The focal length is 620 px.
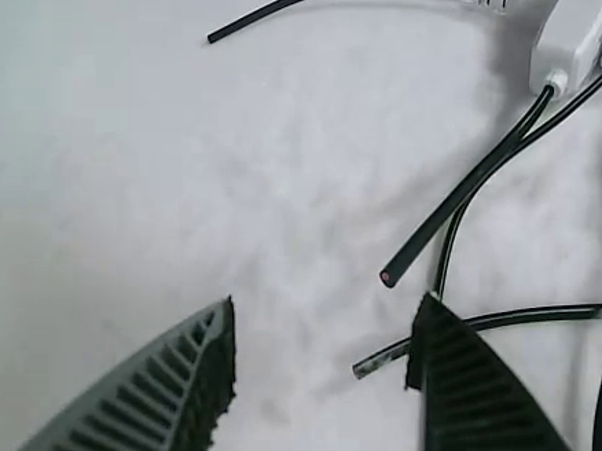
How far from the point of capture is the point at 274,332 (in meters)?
0.220

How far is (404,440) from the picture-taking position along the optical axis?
0.202 metres

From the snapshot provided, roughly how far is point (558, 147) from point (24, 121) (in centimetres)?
22.6

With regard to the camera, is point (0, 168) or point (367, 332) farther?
point (0, 168)

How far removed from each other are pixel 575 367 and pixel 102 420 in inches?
6.61

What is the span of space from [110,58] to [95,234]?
0.302 ft

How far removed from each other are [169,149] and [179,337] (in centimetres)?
16.2

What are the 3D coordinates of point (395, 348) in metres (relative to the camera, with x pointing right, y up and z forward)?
(0.031, -0.041, 0.212)

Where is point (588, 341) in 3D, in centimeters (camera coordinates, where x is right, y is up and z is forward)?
(9.5, -3.8, 21.2)

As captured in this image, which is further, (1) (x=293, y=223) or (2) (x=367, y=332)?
(1) (x=293, y=223)

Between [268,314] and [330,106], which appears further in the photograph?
[330,106]

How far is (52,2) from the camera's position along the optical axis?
0.304 metres

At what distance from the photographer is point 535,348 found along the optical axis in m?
0.212

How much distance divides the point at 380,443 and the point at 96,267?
0.397 feet

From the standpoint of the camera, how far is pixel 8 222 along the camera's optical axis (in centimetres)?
24.8

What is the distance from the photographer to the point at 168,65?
0.280m

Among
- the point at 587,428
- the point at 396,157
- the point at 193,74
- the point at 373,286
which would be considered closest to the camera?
the point at 587,428

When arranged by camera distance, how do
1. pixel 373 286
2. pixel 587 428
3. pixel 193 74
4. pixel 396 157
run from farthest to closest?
1. pixel 193 74
2. pixel 396 157
3. pixel 373 286
4. pixel 587 428

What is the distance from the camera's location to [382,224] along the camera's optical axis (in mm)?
236

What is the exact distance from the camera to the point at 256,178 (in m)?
0.250

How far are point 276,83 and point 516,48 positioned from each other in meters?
0.104

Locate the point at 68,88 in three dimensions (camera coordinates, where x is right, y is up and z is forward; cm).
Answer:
(-10.7, 6.3, 27.8)

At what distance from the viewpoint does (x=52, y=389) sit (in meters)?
0.216
